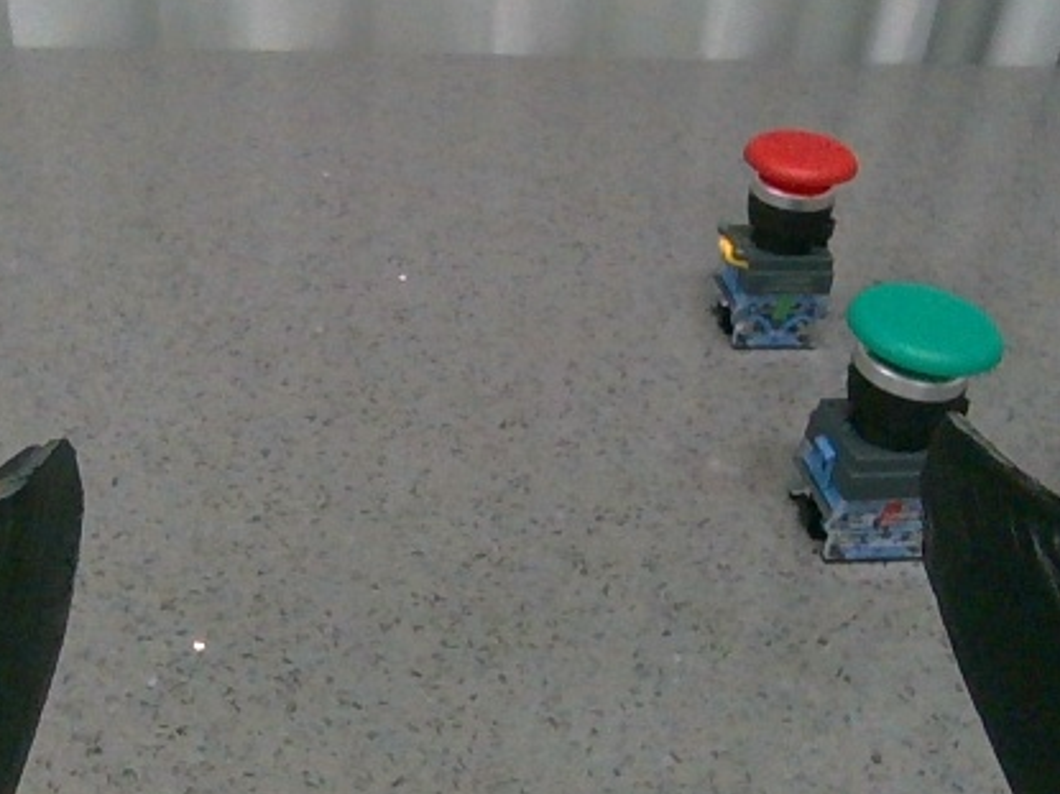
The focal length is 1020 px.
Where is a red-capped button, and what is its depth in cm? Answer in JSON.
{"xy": [795, 159], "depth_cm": 35.9}
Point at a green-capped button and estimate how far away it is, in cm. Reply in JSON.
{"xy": [933, 335], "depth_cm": 26.9}
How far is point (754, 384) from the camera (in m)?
0.37
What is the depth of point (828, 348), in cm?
39.3
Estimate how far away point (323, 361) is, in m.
0.38
